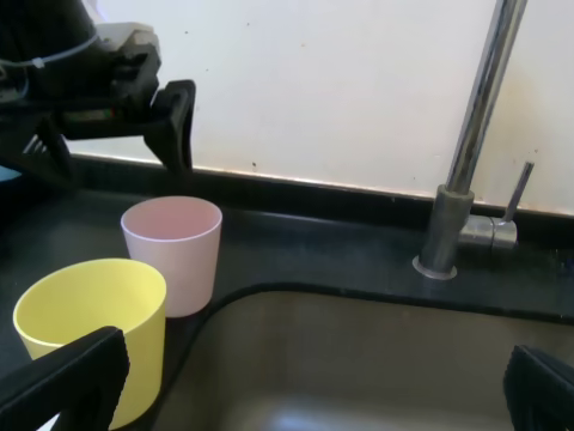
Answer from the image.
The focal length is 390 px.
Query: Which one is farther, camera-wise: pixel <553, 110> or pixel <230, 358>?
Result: Pixel <553, 110>.
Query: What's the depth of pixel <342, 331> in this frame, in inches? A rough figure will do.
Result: Approx. 15 inches.
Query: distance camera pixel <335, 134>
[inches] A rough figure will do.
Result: Approx. 19 inches.
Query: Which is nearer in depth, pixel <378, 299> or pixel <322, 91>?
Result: Pixel <378, 299>.
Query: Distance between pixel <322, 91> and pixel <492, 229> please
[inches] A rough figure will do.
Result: Approx. 10 inches.
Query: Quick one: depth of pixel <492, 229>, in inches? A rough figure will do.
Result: Approx. 16 inches.
